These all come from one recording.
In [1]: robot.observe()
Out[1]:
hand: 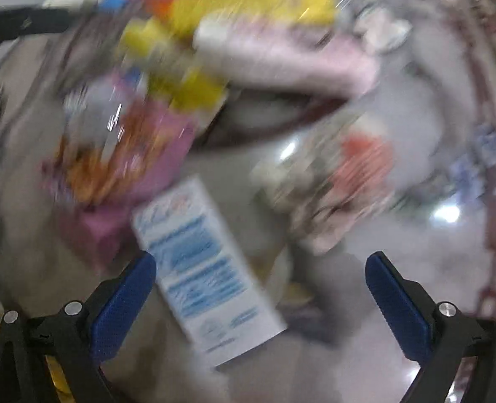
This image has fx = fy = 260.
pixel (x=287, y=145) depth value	211 millimeters
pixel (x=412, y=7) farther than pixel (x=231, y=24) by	154 millimeters
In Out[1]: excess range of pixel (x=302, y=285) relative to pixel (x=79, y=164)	29 millimeters
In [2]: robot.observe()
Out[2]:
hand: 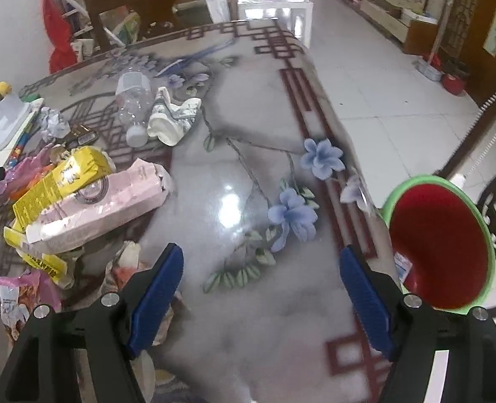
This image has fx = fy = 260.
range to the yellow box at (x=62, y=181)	225 millimeters
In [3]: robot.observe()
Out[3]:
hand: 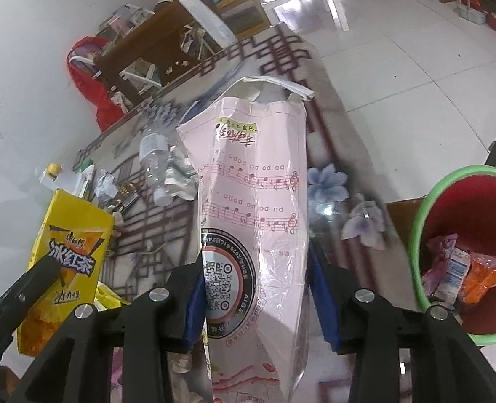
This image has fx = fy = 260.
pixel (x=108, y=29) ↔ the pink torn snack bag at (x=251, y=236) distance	1600 millimeters
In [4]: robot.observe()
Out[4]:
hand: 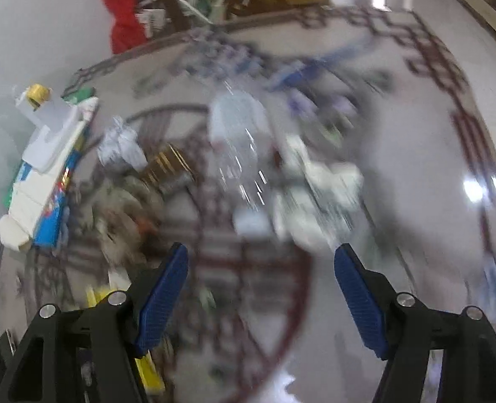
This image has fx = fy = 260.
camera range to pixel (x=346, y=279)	101 millimeters
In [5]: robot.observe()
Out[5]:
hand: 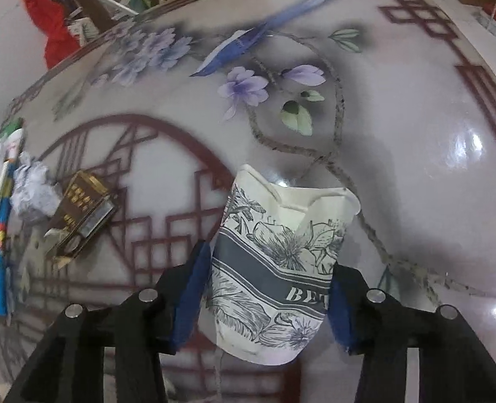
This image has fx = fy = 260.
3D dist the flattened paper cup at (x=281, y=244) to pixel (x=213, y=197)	79 millimeters
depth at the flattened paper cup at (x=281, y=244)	107 millimeters
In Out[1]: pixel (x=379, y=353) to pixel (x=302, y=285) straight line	91 millimeters
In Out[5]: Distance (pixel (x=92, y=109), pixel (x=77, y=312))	273 millimeters
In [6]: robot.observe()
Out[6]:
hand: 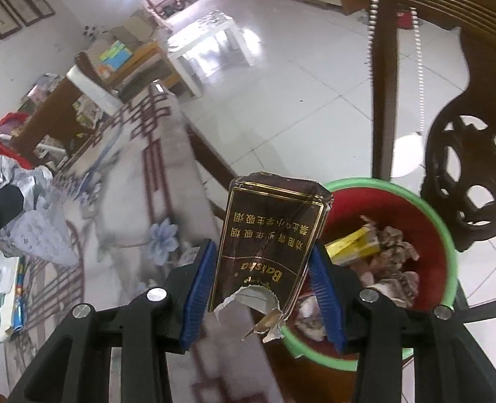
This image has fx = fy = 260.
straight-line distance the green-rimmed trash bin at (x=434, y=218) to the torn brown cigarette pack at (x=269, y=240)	255 millimeters
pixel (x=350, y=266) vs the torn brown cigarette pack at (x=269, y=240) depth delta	262 millimeters
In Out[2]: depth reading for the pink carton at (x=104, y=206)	249 millimeters
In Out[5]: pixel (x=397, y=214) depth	137 millimeters
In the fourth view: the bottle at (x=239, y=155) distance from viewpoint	232 millimeters
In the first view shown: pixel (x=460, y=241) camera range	184 millimeters
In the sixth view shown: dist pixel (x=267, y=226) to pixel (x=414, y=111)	1317 millimeters
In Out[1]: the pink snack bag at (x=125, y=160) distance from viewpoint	148 millimeters
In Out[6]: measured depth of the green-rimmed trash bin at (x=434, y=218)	258 millimeters
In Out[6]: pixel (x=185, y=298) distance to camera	80 millimeters
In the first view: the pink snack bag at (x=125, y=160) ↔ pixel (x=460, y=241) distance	288 millimeters
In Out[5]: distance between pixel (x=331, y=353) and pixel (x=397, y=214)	90 millimeters
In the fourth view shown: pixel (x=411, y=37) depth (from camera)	294 millimeters
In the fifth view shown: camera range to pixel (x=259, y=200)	117 millimeters
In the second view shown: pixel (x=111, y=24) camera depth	907 millimeters
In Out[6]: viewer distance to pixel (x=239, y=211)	127 millimeters
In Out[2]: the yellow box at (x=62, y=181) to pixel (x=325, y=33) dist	2508 millimeters
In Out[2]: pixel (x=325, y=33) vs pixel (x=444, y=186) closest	Pixel (x=444, y=186)
